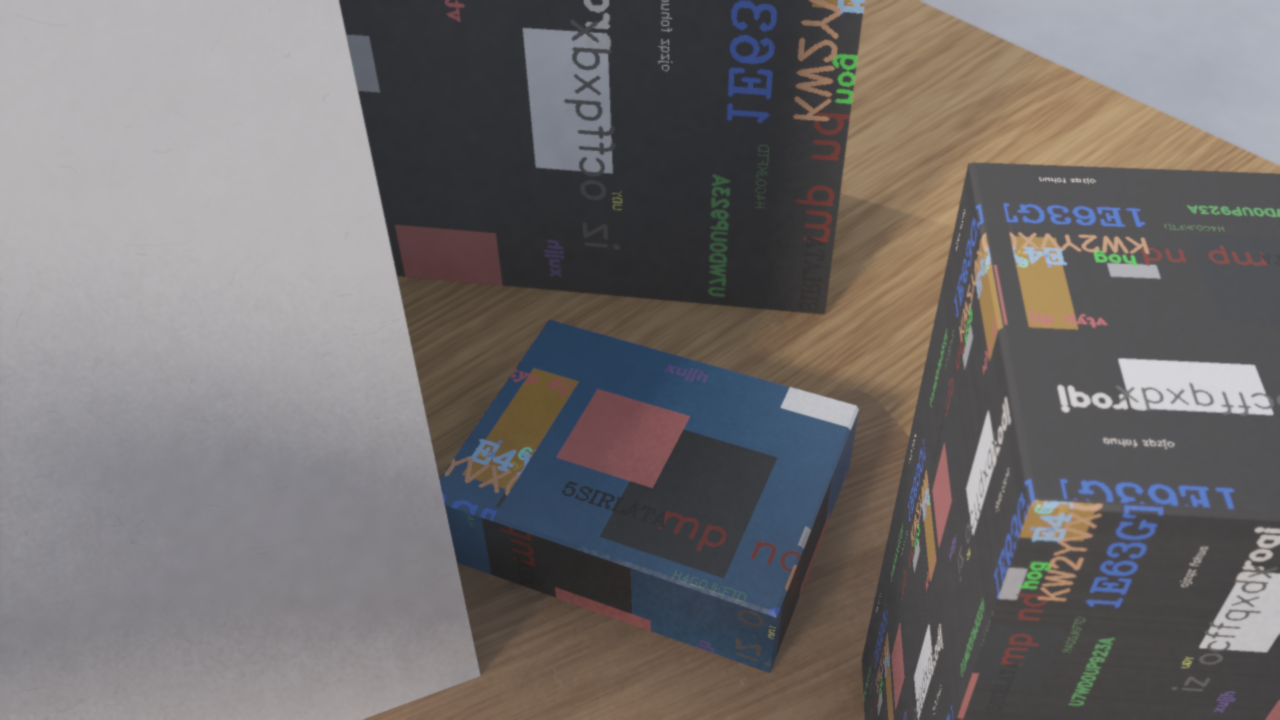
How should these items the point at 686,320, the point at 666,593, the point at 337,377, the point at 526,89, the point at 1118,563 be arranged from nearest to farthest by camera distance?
the point at 1118,563, the point at 337,377, the point at 666,593, the point at 526,89, the point at 686,320

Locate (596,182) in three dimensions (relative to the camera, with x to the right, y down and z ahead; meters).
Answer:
(-0.013, -0.053, 0.357)

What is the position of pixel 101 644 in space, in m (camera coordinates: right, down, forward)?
(-0.104, 0.055, 0.233)

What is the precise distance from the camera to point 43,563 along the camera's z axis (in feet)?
0.699

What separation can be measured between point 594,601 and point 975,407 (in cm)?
14.9

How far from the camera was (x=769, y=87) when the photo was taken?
326mm

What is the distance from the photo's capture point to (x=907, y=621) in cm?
22.6

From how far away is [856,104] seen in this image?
46.5 centimetres

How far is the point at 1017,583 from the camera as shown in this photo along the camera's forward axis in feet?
0.499

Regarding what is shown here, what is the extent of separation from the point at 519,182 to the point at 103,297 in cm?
19.0

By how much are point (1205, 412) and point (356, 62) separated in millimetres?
258

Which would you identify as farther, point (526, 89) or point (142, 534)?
point (526, 89)

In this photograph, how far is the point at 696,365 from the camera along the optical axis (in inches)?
12.97

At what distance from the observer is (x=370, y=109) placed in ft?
1.151

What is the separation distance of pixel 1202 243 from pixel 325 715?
0.210m

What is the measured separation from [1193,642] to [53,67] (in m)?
0.167

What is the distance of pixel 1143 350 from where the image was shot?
15.8 centimetres

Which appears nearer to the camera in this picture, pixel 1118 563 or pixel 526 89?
pixel 1118 563

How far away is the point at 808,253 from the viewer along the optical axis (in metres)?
0.364

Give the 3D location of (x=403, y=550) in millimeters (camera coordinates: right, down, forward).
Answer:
(-49, 39, 250)

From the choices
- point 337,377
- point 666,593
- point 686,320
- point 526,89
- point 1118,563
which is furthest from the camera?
point 686,320

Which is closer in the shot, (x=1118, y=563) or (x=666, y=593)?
(x=1118, y=563)
